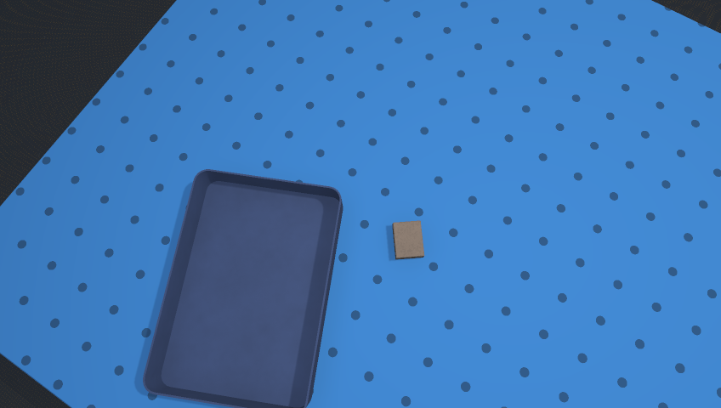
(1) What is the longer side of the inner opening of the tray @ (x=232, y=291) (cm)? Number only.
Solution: 29.7
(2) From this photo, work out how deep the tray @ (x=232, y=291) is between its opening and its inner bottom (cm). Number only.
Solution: 4.8
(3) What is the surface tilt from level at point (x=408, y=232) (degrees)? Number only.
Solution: 0
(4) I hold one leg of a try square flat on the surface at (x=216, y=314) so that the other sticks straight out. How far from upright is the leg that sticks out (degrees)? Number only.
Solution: 0
